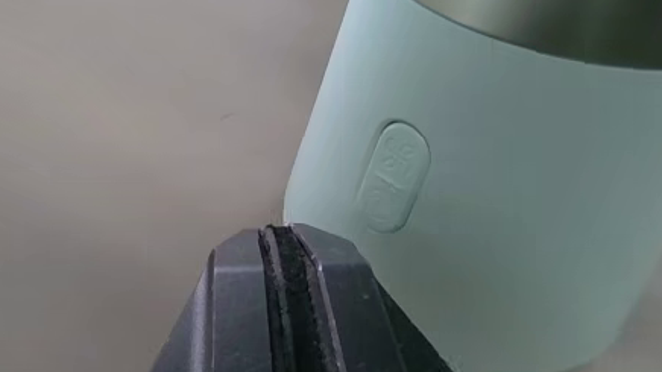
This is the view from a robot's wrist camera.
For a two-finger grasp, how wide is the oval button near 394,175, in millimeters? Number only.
11
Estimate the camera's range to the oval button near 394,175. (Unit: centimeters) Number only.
10.6
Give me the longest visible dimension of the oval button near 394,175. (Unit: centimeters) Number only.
2.0
